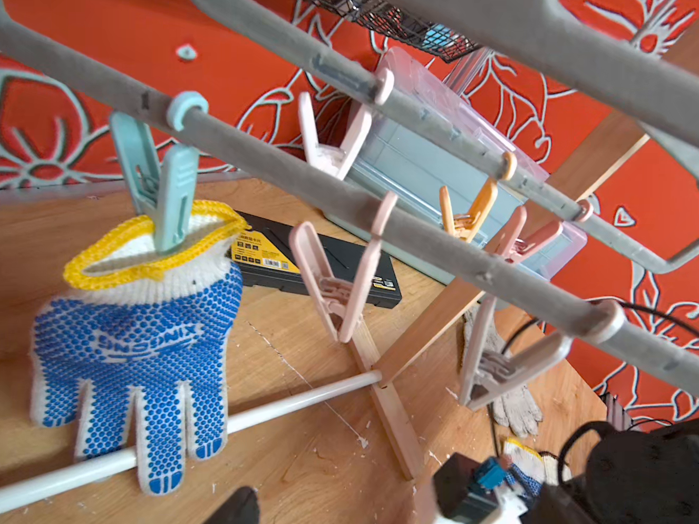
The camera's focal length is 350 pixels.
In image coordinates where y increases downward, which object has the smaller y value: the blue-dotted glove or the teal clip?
the teal clip
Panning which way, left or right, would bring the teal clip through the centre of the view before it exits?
left
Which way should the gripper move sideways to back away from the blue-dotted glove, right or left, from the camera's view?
right
